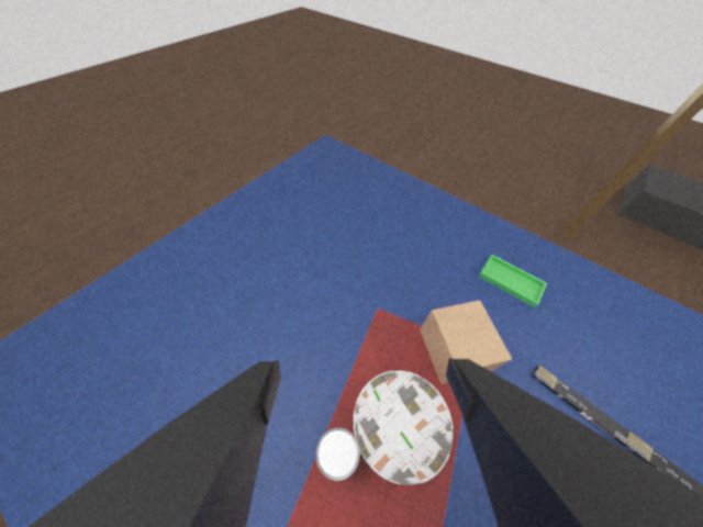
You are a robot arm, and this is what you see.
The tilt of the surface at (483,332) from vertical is 90 deg.
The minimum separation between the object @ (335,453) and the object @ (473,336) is 0.188 metres.
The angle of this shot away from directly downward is 35 deg.
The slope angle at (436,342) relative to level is 90 deg.
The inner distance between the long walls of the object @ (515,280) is 0.059 metres.
